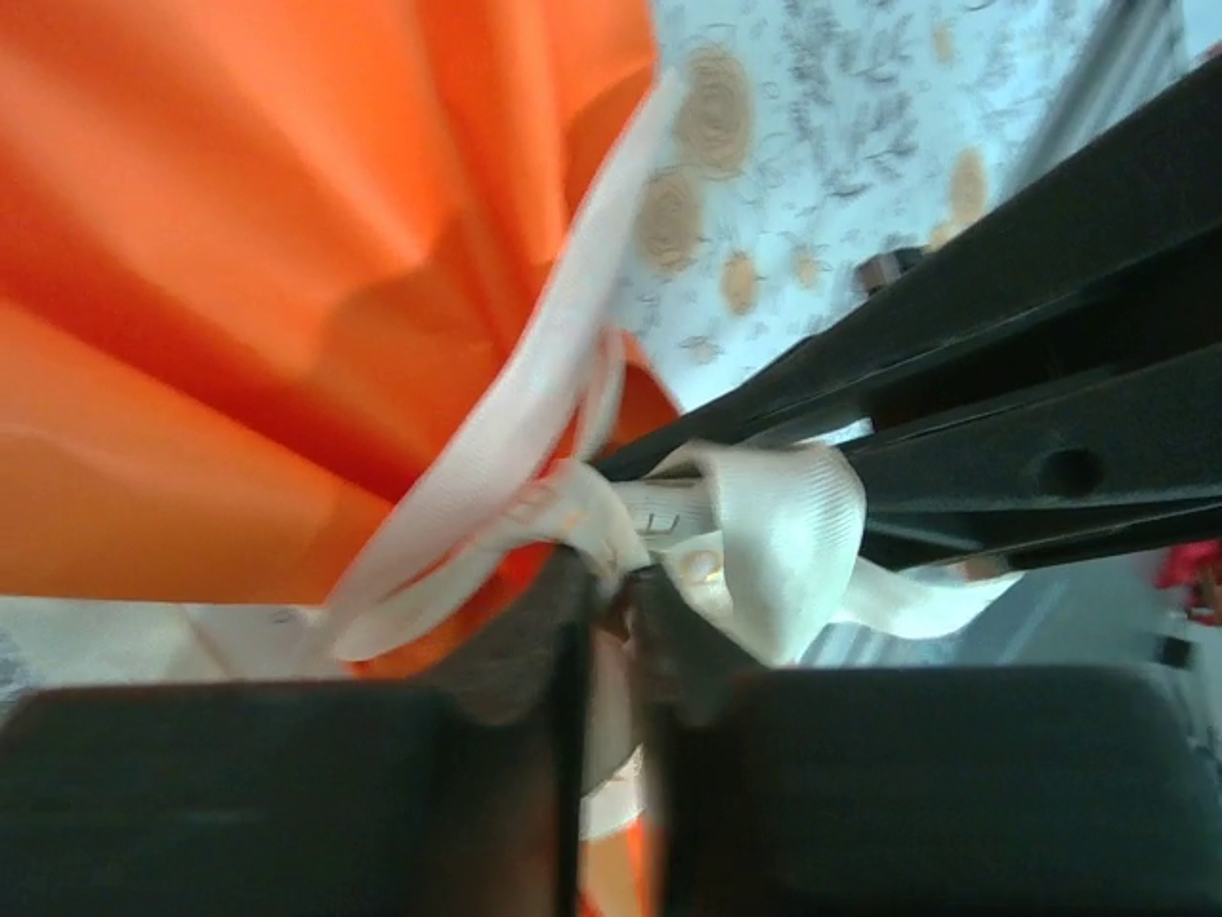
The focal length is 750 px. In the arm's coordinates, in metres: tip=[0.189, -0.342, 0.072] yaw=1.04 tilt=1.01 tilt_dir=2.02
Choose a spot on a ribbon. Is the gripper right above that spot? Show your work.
Ribbon: at (774, 545)
Where the gripper would land: (609, 554)
Gap right in the picture ≈ 0.002 m
Gap up in the picture ≈ 0.007 m
Picture right, in the arm's axes = (cos(yaw), sin(yaw)) = (cos(1.04), sin(1.04)) = (0.506, 0.862)
Picture up, in the arm's axes = (-sin(yaw), cos(yaw)) = (-0.862, 0.506)
Move = gap right × picture right + gap up × picture up = 0.002 × (0.506, 0.862) + 0.007 × (-0.862, 0.506) = (-0.005, 0.005) m
Target = tip + move = (0.189, -0.342) + (-0.005, 0.005) = (0.184, -0.337) m
Distance to move = √((-0.005)² + 0.005²) = 0.007 m
Lined up (within 0.02 m)? 0.007 < 0.02, so yes
